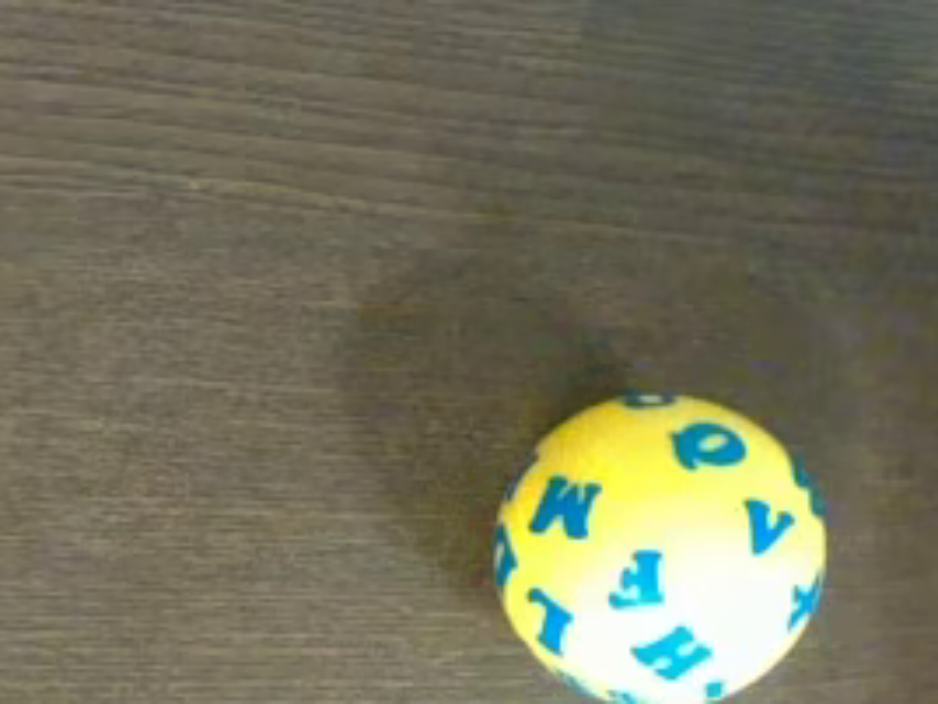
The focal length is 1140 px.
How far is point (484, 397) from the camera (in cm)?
27.7
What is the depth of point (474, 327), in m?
0.279
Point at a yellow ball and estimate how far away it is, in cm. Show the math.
Pixel: (663, 541)
Opposite edges: (495, 538), (823, 565)
Size in pixels = sqrt((823 - 495)**2 + (565 - 538)**2) = 329 px
Physical size ~ 6.3 cm
Depth = focal length * physical size / size in pixels = 1140 * 6.3 / 329 = 21.8 cm
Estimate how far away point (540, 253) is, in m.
0.284
